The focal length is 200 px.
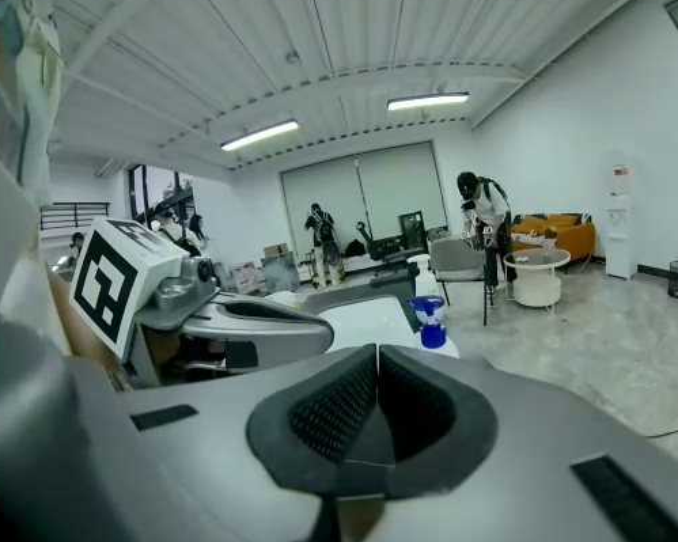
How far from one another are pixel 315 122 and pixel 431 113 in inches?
90.14

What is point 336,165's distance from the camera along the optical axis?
13.266ft

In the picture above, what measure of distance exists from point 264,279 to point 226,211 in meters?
1.85

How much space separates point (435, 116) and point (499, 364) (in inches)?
173.98

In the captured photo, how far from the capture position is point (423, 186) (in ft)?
12.52

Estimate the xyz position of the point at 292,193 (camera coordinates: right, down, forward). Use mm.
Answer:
(-1053, -1672, 4335)

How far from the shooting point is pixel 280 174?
4283 mm

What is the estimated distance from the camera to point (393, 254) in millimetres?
3941

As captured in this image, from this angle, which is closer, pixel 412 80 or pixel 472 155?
pixel 412 80

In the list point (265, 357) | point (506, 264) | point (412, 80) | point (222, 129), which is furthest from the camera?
point (222, 129)

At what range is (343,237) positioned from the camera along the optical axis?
14.228 feet

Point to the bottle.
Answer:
(430, 319)

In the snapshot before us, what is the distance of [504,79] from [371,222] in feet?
11.49

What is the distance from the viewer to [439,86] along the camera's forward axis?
2.16 metres

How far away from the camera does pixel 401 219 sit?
3472 mm

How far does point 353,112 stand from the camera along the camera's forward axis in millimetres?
2880

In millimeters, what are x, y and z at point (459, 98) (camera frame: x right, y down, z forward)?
(1661, -2470, 1993)

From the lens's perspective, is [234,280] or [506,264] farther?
[234,280]
